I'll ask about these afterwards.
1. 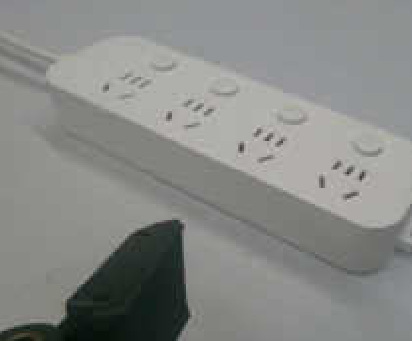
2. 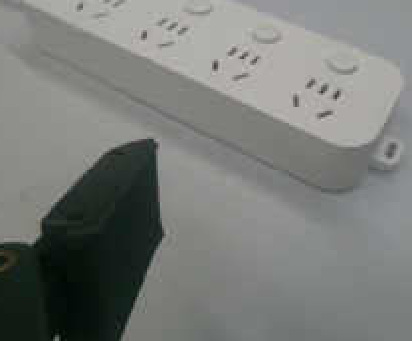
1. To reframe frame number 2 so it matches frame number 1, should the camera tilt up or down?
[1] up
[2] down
[1]
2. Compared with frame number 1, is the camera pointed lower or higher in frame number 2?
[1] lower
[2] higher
[1]
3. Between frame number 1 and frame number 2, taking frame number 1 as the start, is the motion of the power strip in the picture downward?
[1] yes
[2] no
[2]
